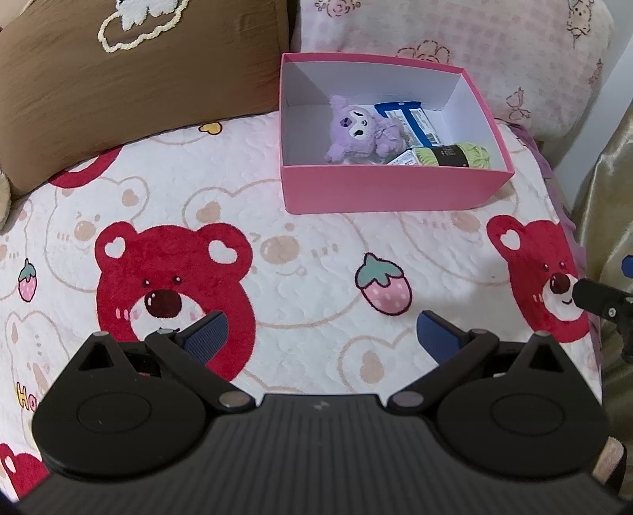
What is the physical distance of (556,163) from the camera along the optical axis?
0.754 metres

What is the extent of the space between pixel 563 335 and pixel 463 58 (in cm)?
46.2

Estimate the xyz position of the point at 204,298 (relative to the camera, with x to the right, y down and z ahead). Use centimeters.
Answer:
(-13.9, 6.4, 33.3)

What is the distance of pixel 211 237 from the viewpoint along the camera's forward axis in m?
0.366

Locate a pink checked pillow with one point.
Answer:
(455,40)

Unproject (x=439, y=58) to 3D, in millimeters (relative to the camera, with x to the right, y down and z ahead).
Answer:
(189, -294, 371)

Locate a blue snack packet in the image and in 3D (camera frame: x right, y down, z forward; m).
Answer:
(412, 119), at (0.148, -0.201, 0.428)

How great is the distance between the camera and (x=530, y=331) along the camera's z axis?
0.327m

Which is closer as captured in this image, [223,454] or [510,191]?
[223,454]

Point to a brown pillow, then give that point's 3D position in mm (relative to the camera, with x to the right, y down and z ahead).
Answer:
(131,79), at (-271, -236, 310)

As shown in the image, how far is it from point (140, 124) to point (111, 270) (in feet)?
0.758

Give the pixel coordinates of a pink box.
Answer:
(396, 190)

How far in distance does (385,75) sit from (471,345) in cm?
42.8

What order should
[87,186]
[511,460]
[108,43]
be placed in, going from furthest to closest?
[87,186] > [108,43] > [511,460]

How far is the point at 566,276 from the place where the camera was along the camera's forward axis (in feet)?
1.160

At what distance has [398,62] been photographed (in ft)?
1.201

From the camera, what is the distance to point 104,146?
0.386 m

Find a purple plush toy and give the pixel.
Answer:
[358, 131]

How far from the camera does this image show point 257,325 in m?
0.328

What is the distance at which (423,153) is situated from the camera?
35.5 cm

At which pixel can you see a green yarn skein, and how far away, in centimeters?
(455, 155), 34.3 centimeters

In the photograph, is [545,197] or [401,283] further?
[545,197]

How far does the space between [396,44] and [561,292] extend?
0.456 metres
